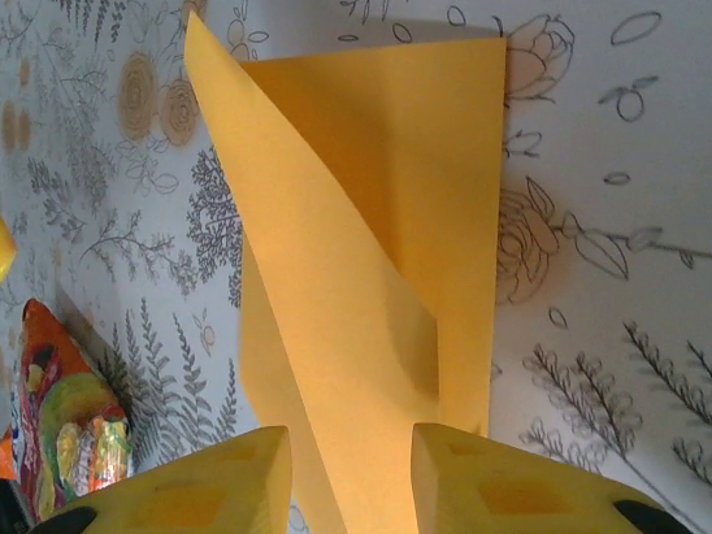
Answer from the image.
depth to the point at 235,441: 84 mm
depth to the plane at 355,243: 111 mm
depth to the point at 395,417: 116 mm
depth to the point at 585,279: 102 mm
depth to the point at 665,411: 94 mm
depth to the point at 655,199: 93 mm
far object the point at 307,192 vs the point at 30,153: The point at 30,153
